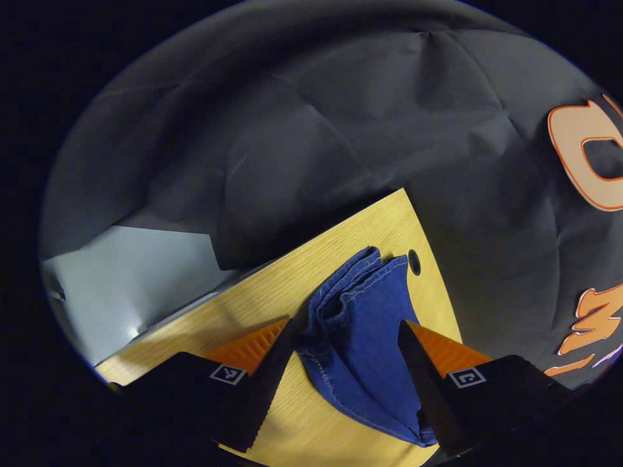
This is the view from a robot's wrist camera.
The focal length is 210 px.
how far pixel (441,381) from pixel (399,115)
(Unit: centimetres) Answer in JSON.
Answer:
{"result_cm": 46.9}
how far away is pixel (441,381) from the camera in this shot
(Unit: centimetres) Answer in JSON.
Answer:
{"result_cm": 5.6}
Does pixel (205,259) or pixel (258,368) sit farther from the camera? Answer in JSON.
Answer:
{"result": "pixel (205,259)"}
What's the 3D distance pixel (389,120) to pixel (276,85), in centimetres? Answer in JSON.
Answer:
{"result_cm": 24.5}
